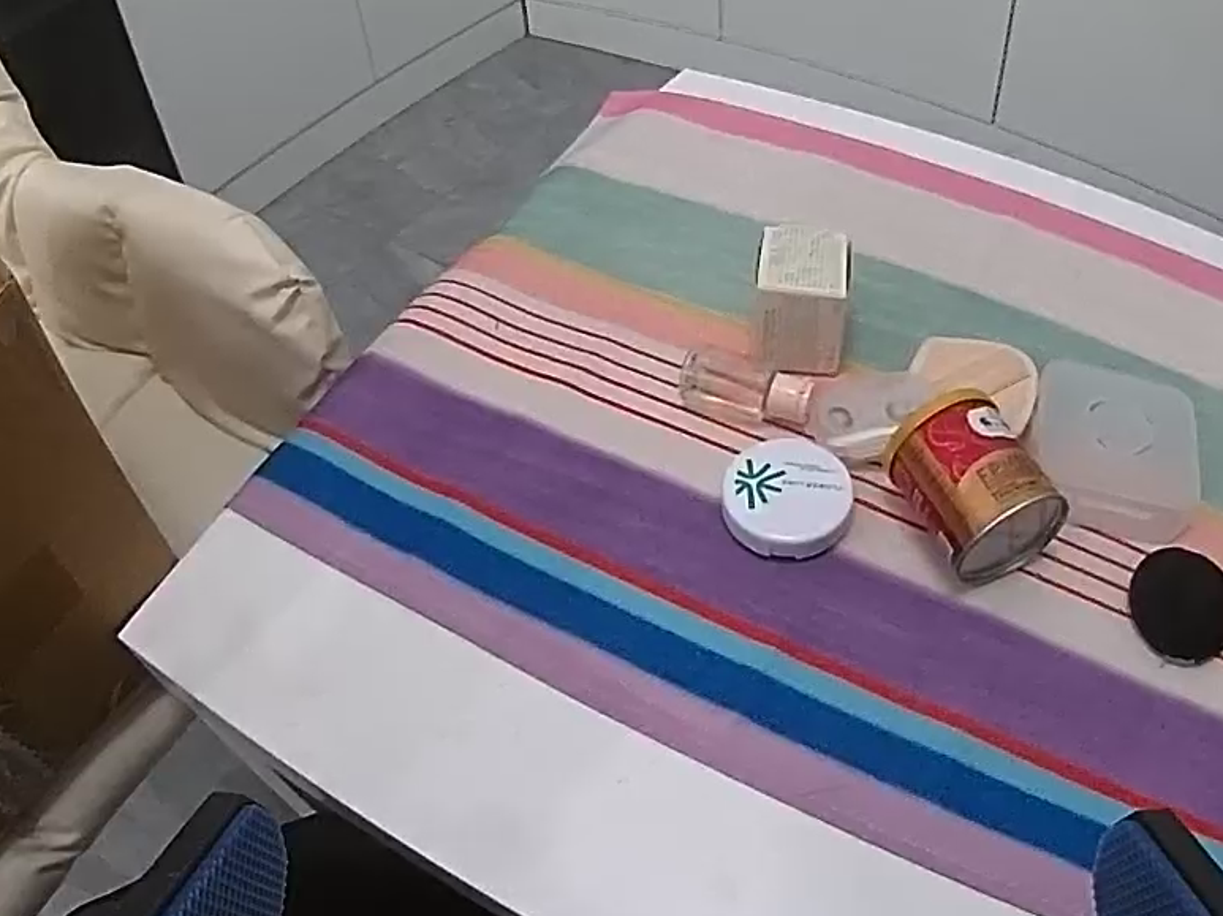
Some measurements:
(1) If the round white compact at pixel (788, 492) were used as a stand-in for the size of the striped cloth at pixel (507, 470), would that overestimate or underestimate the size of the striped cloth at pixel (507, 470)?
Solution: underestimate
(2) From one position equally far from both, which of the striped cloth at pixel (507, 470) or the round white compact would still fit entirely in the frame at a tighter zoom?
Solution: the round white compact
